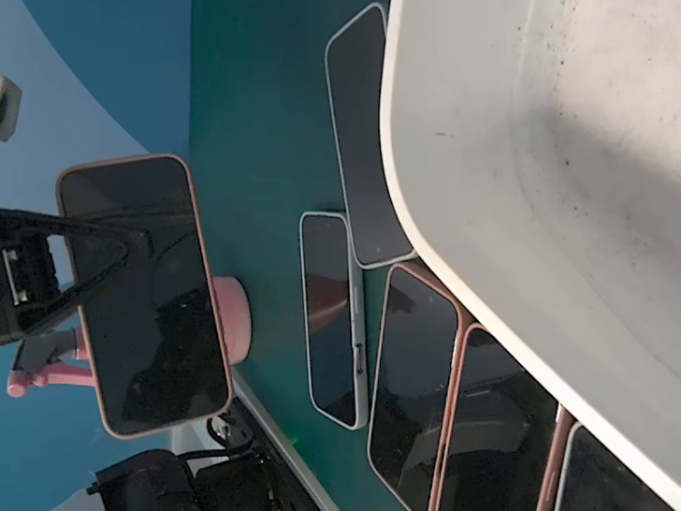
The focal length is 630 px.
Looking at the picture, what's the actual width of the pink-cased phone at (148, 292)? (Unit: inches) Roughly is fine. roughly 3in
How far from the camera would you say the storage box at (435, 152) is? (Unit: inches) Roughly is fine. roughly 11in
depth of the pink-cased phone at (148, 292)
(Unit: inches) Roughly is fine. roughly 14in
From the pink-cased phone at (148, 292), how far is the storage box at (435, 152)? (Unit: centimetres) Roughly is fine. roughly 18cm
